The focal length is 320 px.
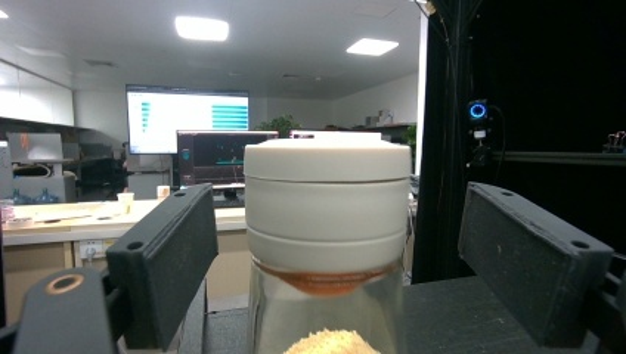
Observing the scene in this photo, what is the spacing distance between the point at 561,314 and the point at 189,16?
13.266ft

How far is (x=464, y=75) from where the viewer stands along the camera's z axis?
113.2cm

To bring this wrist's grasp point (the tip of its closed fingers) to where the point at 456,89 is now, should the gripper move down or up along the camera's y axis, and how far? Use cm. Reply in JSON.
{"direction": "up", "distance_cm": 31.9}

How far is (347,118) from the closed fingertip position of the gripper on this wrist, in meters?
6.215

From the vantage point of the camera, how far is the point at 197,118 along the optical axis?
3.929 metres

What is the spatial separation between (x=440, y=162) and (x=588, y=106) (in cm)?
46.4

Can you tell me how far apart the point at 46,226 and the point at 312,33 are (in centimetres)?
344.9

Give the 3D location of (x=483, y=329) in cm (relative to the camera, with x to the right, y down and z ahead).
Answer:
(11.4, 10.1, 21.2)

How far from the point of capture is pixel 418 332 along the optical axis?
0.687ft

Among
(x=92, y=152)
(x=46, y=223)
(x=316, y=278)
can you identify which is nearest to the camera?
(x=316, y=278)

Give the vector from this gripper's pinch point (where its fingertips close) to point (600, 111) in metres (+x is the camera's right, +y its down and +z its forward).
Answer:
(0.748, -0.183, 0.725)

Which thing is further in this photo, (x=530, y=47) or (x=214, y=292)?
(x=214, y=292)

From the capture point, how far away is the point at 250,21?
356.1cm

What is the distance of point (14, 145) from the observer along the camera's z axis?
11.691 feet

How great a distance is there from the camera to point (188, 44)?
4.059m

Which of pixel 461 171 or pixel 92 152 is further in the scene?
pixel 92 152

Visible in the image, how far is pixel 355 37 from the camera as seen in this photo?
397.0 centimetres

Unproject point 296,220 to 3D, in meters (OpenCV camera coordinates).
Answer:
(-0.004, 0.011, 0.084)

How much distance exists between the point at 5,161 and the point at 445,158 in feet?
14.362

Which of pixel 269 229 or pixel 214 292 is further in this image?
pixel 214 292

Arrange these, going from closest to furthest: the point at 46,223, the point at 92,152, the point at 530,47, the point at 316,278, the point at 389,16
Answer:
the point at 316,278 < the point at 530,47 < the point at 46,223 < the point at 389,16 < the point at 92,152

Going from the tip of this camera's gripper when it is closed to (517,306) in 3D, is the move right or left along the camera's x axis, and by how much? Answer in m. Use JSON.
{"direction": "right", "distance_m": 0.041}

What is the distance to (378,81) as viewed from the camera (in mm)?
5430

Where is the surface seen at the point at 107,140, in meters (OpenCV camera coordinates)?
(-3.372, -0.607, 5.215)

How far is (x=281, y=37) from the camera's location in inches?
155.73

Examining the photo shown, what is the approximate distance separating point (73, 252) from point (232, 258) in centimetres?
58.6

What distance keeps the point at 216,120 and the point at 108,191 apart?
241.0 centimetres
